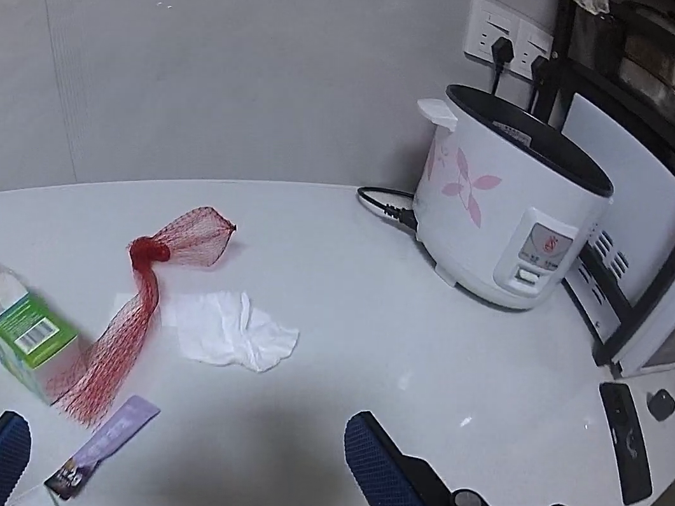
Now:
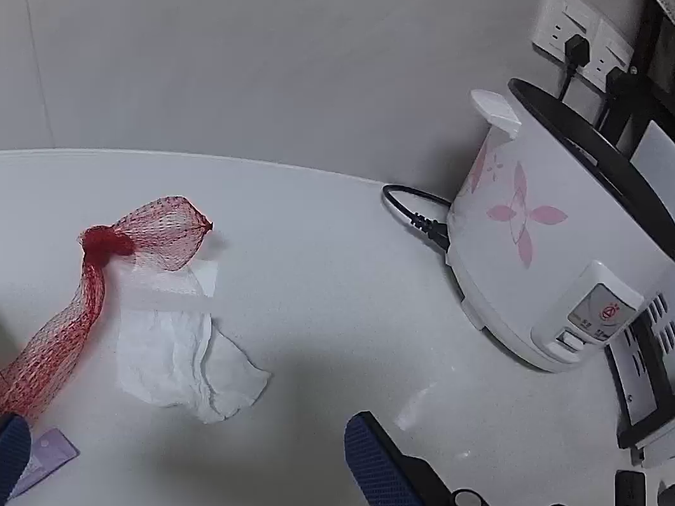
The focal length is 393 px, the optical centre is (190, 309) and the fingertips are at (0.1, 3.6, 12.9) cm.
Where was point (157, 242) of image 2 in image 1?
[193, 245]
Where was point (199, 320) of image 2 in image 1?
[239, 297]
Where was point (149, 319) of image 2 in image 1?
[200, 300]
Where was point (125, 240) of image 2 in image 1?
[163, 248]
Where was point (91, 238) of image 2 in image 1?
[138, 246]
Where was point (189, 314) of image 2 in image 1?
[231, 292]
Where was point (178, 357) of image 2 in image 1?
[227, 326]
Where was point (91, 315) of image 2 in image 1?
[150, 304]
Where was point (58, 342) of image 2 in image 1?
[131, 324]
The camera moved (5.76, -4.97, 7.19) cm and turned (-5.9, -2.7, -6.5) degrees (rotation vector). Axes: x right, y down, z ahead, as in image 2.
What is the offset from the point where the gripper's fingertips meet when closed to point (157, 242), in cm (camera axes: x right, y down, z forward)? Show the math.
In image 1: (193, 245)
Lens distortion: small
With the camera's turn undone = (193, 245) rotated by (5.9, 2.7, 6.5) degrees = (222, 204)
Shift in x = 222 - 157 = 65 px
Pixels from centre = 222 - 190 = 32 px
Depth = (focal length * move right - pixels from centre * move ahead) / shift = (393 * 5.76 - 32 * 7.19) / 65 = (2263.68 - 230.08) / 65 = 2033.6 / 65 = 31.3 cm
Right of the camera = (x - centre x) * depth / focal length = (157 - 190) * 31.3 / 393 = -2.6 cm
Down from the camera = (y - centre y) * depth / focal length = (242 - 309) * 31.3 / 393 = -5.3 cm
From the fingertips = (right, down, depth) - fingertips = (-2.6, -5.3, 31.3) - (0.1, 3.6, 12.9) = (-2.7, -8.9, 18.4) cm
Between the fingers? no
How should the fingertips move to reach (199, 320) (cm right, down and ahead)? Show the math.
In image 1: (239, 297)
Lens distortion: small
With the camera's turn undone = (239, 297) rotated by (5.9, 2.7, 6.5) degrees = (262, 263)
Shift in x = 262 - 199 = 63 px
Pixels from centre = 262 - 190 = 72 px
Depth = (focal length * move right - pixels from centre * move ahead) / shift = (393 * 5.76 - 72 * 7.19) / 63 = (2263.68 - 517.68) / 63 = 1746 / 63 = 27.7 cm
Right of the camera = (x - centre x) * depth / focal length = (199 - 190) * 27.7 / 393 = 0.6 cm
Down from the camera = (y - centre y) * depth / focal length = (320 - 309) * 27.7 / 393 = 0.8 cm
From the fingertips = (right, down, depth) - fingertips = (0.6, 0.8, 27.7) - (0.1, 3.6, 12.9) = (0.5, -2.8, 14.8) cm
Between the fingers? no
